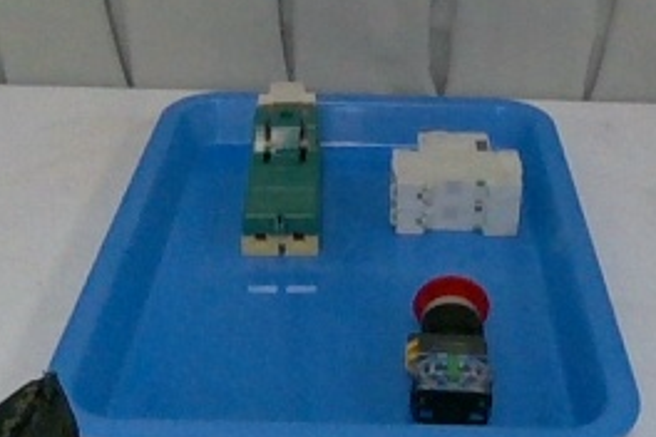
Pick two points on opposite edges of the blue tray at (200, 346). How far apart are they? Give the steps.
Real size ≈ 26.1 cm
Edge pixels: (92, 269), (601, 280)
Size in pixels = sqrt((601 - 92)^2 + (280 - 269)^2) = 509 px
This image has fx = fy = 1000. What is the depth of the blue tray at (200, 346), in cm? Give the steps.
Depth = focal length * real size / size in pixels = 1000 * 26.1 / 509 = 51.3 cm
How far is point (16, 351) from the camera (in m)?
0.501
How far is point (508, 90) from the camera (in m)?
0.747
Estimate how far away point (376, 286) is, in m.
0.549
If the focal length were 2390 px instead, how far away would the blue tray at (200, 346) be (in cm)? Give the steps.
Depth = focal length * real size / size in pixels = 2390 * 26.1 / 509 = 122.6 cm
